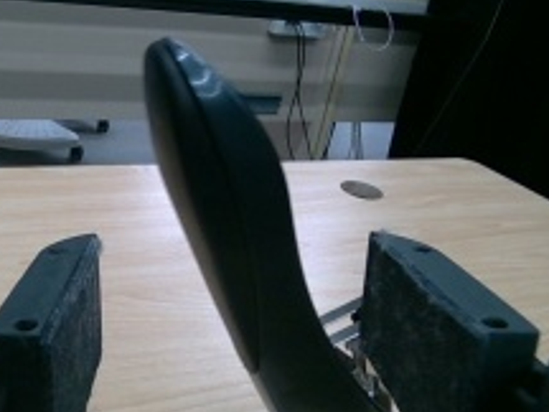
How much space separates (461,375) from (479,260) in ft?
1.690

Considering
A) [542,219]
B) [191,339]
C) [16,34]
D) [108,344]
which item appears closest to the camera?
[108,344]

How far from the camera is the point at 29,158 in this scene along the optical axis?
1926 millimetres

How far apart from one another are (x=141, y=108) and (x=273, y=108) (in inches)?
16.73

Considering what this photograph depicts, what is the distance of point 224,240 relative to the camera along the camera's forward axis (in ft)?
0.402

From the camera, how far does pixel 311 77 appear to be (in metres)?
1.802

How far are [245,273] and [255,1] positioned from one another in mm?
1253

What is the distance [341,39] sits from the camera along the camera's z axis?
1781 mm

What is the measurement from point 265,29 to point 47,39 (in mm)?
626

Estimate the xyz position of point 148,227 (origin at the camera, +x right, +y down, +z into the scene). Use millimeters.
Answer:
(-115, 19, 490)

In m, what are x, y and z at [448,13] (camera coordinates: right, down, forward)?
(0.433, -0.488, 1.545)

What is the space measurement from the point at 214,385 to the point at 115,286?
0.389ft

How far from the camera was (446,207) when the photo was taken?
2.212 feet

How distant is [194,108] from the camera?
10.8 centimetres

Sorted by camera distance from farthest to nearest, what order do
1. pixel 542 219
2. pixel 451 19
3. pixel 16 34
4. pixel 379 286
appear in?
pixel 451 19 > pixel 16 34 > pixel 542 219 > pixel 379 286

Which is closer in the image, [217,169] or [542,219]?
[217,169]

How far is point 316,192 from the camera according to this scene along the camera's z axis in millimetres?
638

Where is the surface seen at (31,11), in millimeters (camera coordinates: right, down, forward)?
(-607, -490, 1330)

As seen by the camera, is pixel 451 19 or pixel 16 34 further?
pixel 451 19

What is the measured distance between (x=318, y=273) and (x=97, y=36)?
1.207 metres

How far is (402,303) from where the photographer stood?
0.095 meters

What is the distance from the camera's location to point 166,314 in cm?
38.5

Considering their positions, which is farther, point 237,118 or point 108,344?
point 108,344
